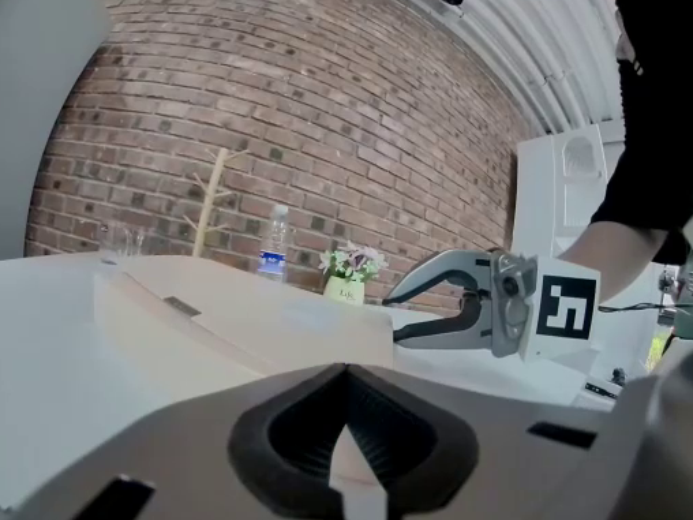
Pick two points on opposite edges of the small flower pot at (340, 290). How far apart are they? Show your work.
Real span: about 11.9 cm
Opposite edges: (324, 287), (363, 294)
Apparent span = sqrt((363 - 324)^2 + (294 - 287)^2) = 40 px
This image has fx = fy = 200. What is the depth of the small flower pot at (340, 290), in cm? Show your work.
Distance from the camera = focal length * real span / apparent span = 200 * 11.9 / 40 = 59.5 cm
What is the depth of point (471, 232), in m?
0.96
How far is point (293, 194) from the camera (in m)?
0.61
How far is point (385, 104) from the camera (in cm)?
69.0
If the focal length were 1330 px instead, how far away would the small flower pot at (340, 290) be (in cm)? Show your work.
Distance from the camera = focal length * real span / apparent span = 1330 * 11.9 / 40 = 395.7 cm
